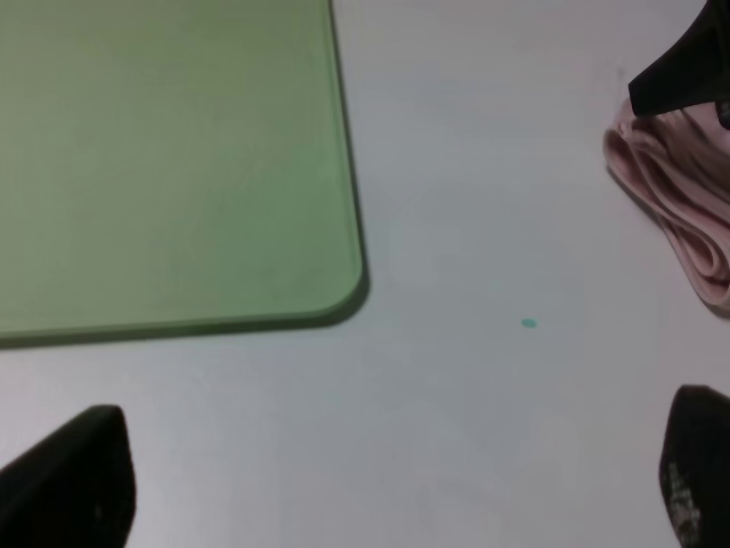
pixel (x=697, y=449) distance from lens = 11.2 centimetres
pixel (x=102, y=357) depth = 39.4 centimetres
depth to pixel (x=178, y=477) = 35.9 centimetres
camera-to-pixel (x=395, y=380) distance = 39.6 centimetres
